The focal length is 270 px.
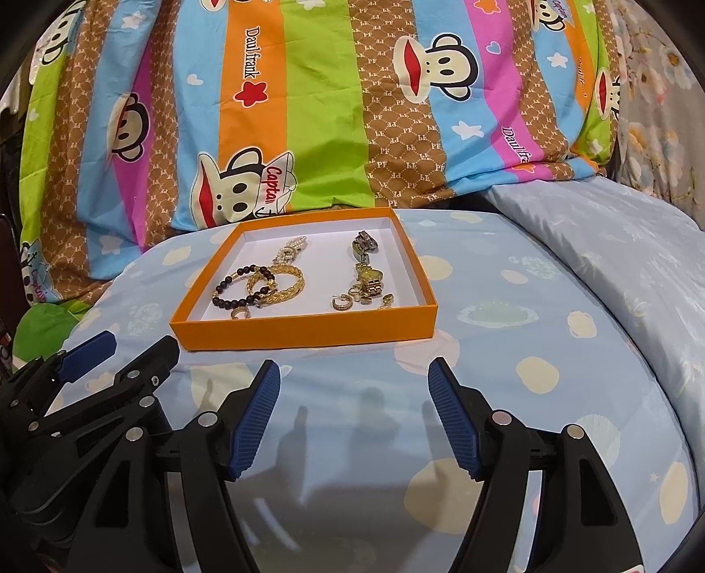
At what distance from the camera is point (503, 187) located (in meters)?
0.389

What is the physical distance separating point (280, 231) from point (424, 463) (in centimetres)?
32.5

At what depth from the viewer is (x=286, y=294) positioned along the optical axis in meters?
0.248

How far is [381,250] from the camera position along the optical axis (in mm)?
308

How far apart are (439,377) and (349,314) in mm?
92

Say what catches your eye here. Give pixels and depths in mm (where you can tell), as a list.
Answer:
- gold chain bracelet (287, 284)
- gold watch (370, 278): 239 mm
- orange box (309, 329): 187 mm
- black bead bracelet (234, 289)
- pale blue pillow (617, 247)
- bed cover (507, 353): 175 mm

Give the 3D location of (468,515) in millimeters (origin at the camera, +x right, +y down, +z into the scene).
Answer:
(57, 109, 95)

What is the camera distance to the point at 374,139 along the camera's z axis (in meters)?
0.441

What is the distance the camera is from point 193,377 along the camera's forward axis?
17.7 centimetres

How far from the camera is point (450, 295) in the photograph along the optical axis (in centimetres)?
23.4

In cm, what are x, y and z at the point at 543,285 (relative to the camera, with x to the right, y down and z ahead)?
(19.5, -1.1, 23.3)

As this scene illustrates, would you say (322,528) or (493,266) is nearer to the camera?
(322,528)

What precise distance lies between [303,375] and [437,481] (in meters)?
0.109

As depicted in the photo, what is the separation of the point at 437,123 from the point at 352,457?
54.2cm

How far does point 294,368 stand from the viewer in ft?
0.593

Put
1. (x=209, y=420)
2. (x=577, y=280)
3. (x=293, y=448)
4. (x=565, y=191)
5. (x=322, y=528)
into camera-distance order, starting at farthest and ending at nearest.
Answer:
(x=565, y=191)
(x=577, y=280)
(x=293, y=448)
(x=322, y=528)
(x=209, y=420)

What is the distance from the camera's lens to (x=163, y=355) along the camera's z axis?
11.8 centimetres

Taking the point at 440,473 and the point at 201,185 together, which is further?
the point at 201,185
